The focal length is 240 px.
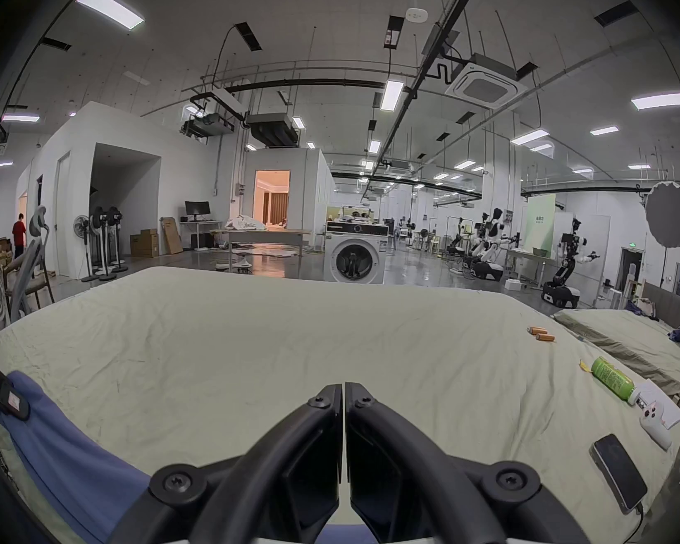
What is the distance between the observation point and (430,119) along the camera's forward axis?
7109mm

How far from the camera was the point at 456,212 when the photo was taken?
758.0 cm

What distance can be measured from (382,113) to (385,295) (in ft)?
29.071

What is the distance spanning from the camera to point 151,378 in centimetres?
30.4

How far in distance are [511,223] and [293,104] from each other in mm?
8271

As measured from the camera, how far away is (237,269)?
328.8 centimetres

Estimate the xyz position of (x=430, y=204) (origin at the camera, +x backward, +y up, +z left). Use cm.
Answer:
(-771.4, 242.4, -318.1)

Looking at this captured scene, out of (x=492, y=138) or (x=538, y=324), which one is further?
(x=492, y=138)

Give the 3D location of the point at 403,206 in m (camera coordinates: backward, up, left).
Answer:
(-7.912, 2.319, -2.231)

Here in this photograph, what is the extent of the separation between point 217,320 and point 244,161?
730.6 centimetres

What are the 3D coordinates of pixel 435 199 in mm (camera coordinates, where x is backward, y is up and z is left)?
(-7699, 2626, -3397)

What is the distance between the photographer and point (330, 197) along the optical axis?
8.090 metres

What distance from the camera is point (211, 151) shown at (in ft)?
18.689

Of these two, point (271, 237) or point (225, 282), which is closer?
point (225, 282)

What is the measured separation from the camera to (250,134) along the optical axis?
633.0cm

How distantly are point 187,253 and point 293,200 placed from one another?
3.369m

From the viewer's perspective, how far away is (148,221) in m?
4.210

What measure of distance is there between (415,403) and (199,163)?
7.165 meters

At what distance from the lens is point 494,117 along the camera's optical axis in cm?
435.5

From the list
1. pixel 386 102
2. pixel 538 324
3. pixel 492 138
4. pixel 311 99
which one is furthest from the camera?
pixel 311 99

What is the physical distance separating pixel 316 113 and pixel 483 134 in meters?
6.022

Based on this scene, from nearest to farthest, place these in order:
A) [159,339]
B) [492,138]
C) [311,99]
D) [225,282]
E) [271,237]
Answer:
[159,339] → [225,282] → [271,237] → [492,138] → [311,99]

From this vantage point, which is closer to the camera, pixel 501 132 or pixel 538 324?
pixel 538 324
